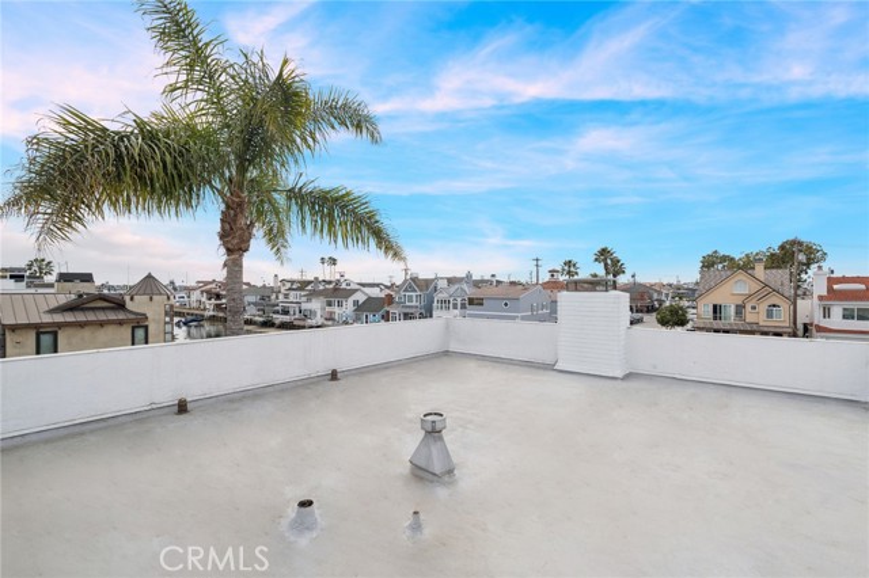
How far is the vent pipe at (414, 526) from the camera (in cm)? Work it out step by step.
Opposite edges: (414, 510), (414, 540)
Actual size ≈ 19.1 cm
Apparent size = 540 − 510 = 30 px
Focal length ≈ 390 px
Distance = focal length × actual size ÷ apparent size = 390 × 19.1 ÷ 30 = 248.3 cm
